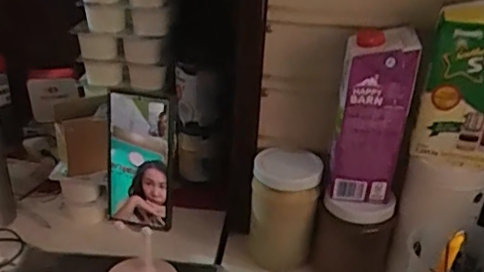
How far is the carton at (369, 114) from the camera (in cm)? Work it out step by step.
Edge pixels: (388, 28), (358, 202)
True span ≈ 20.9 cm
Apparent span = sqrt((388 - 358)^2 + (202 - 28)^2) = 177 px
Focal length ≈ 590 px
Distance from the camera = focal length * true span / apparent span = 590 * 20.9 / 177 = 69.7 cm
